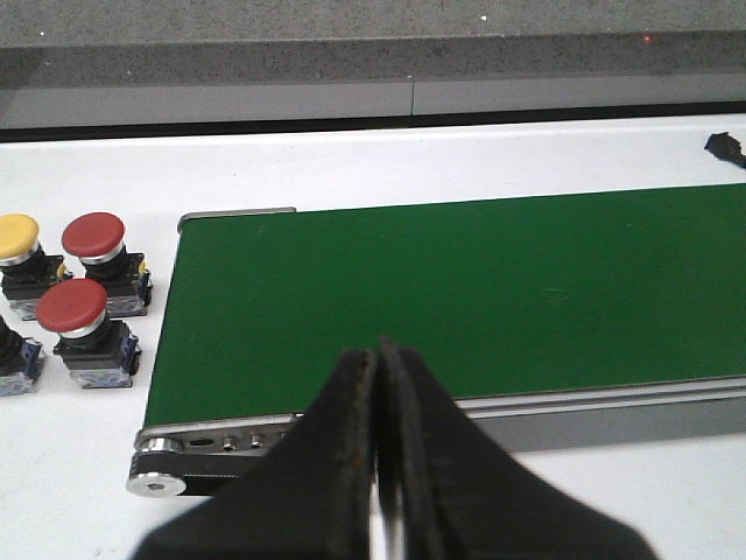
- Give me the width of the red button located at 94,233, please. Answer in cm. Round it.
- around 4 cm
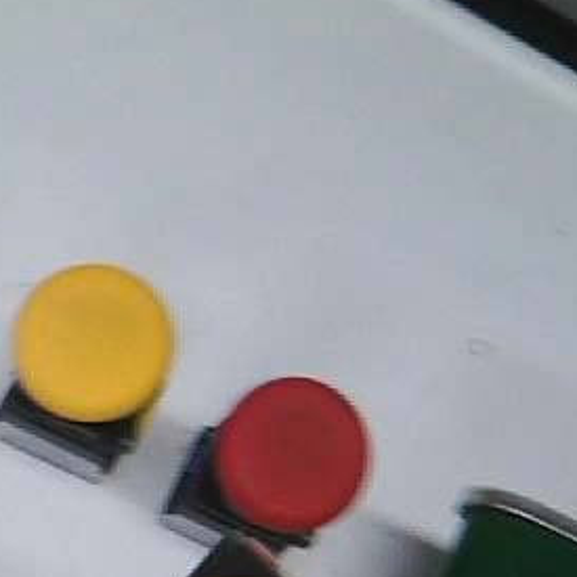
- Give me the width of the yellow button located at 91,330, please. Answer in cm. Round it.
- around 4 cm
